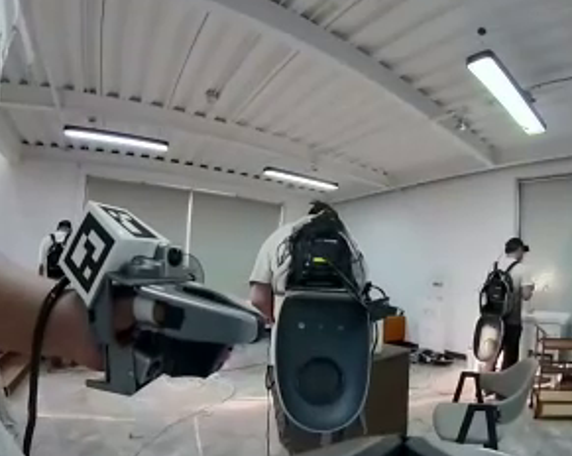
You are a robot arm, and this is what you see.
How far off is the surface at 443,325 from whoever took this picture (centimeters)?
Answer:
370.7 cm
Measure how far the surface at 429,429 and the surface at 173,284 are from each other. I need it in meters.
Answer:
2.395 m
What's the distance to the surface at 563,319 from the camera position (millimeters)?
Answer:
2059 mm
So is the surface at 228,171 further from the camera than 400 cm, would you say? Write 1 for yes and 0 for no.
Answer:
1
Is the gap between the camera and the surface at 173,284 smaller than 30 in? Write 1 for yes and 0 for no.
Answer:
1
